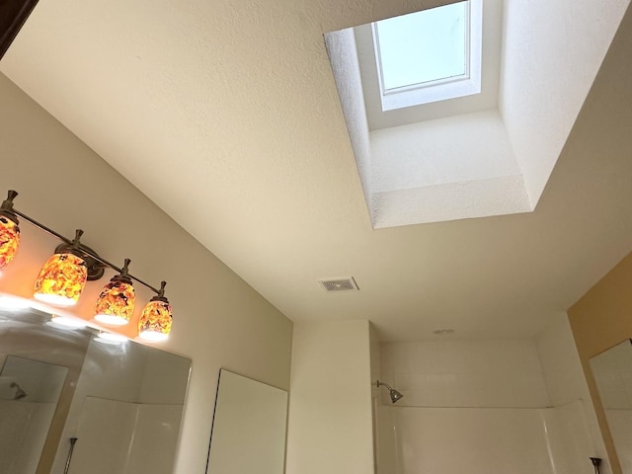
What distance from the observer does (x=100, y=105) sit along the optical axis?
3.59 feet

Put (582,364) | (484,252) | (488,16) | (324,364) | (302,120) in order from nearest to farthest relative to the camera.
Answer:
1. (302,120)
2. (488,16)
3. (484,252)
4. (582,364)
5. (324,364)

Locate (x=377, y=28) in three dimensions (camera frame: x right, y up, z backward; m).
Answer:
(0.26, 0.87, -1.60)

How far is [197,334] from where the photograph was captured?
175cm

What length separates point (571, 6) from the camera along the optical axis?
96 centimetres

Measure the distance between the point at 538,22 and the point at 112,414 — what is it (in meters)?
1.80

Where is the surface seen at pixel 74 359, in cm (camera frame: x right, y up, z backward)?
(-71, -36, -113)

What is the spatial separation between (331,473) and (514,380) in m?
1.70

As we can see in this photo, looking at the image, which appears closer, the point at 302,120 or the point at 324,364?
the point at 302,120

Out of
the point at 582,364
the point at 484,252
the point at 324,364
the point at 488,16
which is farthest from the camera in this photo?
the point at 324,364

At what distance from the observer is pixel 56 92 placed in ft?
3.48

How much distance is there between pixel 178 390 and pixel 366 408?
4.79ft

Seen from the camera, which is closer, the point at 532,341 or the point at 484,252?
the point at 484,252

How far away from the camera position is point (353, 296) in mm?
2424

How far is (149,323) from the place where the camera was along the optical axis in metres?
1.30

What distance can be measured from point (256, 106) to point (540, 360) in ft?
10.4

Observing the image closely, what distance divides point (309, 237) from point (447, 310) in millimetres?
1351

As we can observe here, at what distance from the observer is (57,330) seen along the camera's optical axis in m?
1.08

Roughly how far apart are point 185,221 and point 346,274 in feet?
2.97

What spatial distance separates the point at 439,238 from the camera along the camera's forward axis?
1.72 metres

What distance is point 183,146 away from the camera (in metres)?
1.23

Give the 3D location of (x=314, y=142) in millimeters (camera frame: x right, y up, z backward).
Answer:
(-5, 297, -1208)
